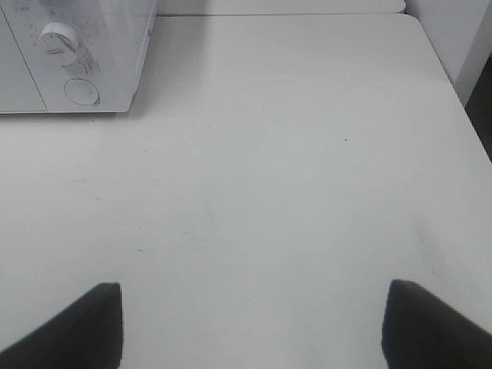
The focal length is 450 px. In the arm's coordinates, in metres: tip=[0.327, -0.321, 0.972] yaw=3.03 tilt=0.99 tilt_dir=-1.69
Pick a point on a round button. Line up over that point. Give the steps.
Round button: at (82, 90)
Going straight down, the gripper lands: below the picture
Offset right in the picture: about -0.175 m
Offset up in the picture: about 0.338 m
Picture right, in the arm's axes = (cos(yaw), sin(yaw)) = (cos(3.03), sin(3.03)) = (-0.994, 0.111)
Picture up, in the arm's axes = (-sin(yaw), cos(yaw)) = (-0.111, -0.994)
Move = offset right * picture right + offset up * picture up = -0.175 * (-0.994, 0.111) + 0.338 * (-0.111, -0.994) = (0.136, -0.355) m
New position = tip + move = (0.327, -0.321) + (0.136, -0.355) = (0.463, -0.676) m
Distance to move = sqrt(0.136^2 + (-0.355)^2) = 0.380 m
Lined up before the move (within 0.02 m)? 0.380 >= 0.02, so no
